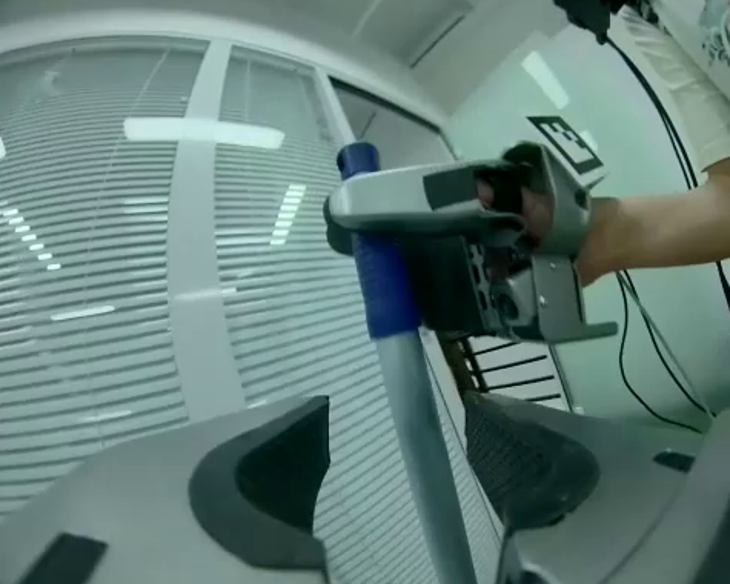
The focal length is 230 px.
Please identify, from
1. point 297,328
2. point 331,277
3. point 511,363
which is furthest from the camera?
point 511,363

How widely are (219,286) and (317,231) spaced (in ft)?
0.842

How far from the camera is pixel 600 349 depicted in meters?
0.887

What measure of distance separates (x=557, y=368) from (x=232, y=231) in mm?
1678

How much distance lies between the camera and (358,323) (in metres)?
0.515

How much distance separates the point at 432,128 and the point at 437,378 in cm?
167.9

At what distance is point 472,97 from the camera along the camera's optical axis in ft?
3.819

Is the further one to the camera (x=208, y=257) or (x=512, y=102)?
(x=512, y=102)

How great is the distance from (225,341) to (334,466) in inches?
11.29

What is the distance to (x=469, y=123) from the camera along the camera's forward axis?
1.240 meters

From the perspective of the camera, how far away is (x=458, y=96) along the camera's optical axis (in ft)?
5.018

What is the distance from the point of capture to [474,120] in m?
1.208

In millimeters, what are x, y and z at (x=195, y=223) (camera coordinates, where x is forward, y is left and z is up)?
(396, 330, 127)

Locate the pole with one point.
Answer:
(412,426)

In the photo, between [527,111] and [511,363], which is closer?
[527,111]

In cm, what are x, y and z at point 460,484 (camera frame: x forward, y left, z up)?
(46.3, -22.4, -49.5)

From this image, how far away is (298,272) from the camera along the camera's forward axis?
0.485 meters

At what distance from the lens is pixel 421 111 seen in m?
1.281
